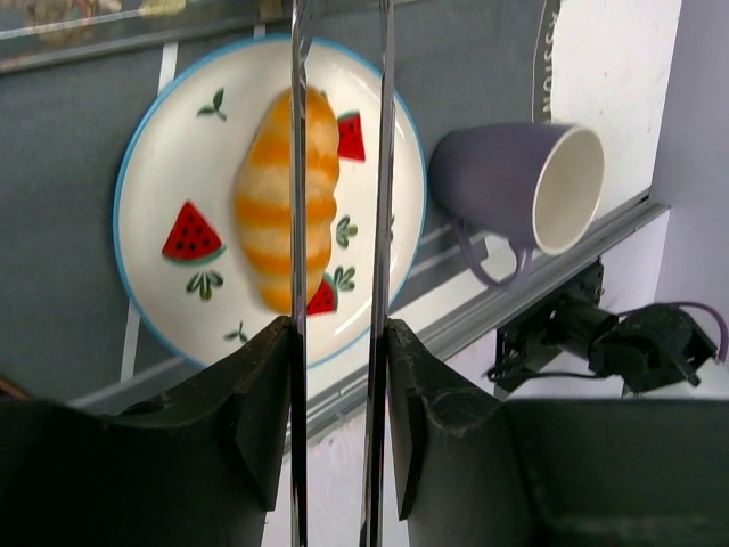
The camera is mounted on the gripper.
From the camera's view, can you rule out the pale purple mug at (522, 182) being to the left of the bread roll at (262, 193)? Answer: yes
With x increasing rightward, is the step dx from the pale purple mug at (522, 182) to the image centre positive? Answer: no
If the robot was trying to centre the watermelon-patterned plate at (183, 267), did its aim overshoot to the left? Answer: no
Do you disagree or agree: the gripper isn't to the left of the bread roll at (262, 193) in the wrist camera image. Answer: agree
